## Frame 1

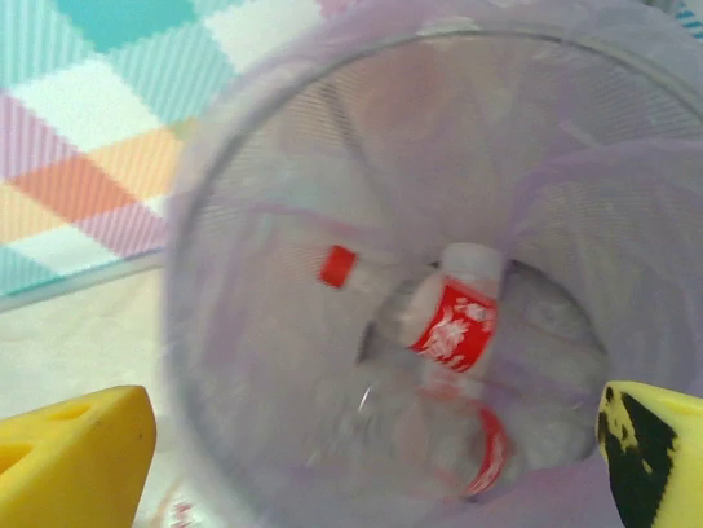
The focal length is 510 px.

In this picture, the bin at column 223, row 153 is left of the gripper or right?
left
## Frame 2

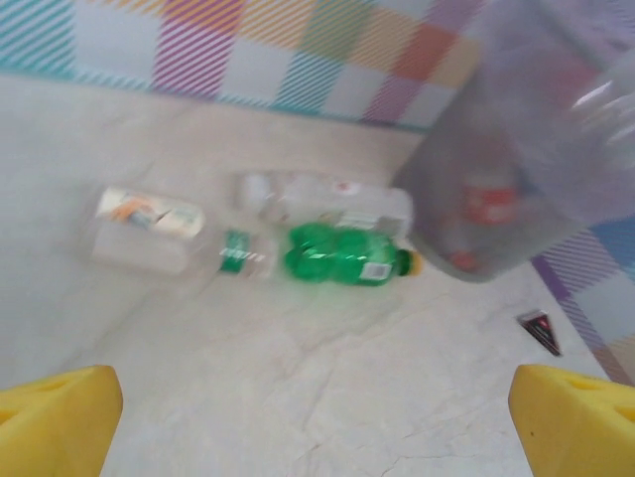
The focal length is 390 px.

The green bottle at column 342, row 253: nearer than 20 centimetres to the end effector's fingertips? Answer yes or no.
no
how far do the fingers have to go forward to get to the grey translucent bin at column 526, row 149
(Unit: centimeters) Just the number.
28.9
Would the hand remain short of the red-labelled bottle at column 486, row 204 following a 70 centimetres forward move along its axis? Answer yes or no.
no
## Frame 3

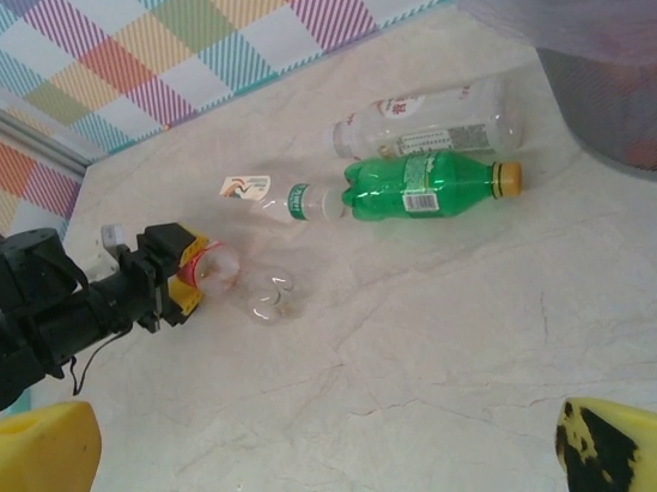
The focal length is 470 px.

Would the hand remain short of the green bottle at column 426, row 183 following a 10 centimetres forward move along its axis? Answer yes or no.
yes
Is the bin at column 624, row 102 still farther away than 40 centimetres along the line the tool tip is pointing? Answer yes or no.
no
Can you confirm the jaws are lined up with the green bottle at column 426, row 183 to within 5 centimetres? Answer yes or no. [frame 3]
no
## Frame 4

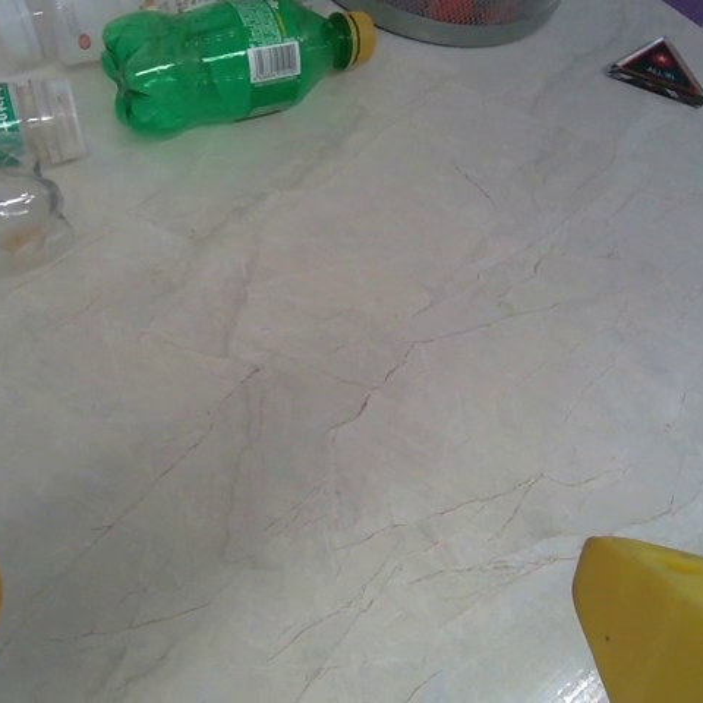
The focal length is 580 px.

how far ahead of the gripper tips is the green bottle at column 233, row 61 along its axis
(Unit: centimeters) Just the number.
27.2
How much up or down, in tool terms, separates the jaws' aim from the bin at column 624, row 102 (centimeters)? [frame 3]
2.6 up
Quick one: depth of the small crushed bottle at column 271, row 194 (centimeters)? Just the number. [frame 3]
52.2
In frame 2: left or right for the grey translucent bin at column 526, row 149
right
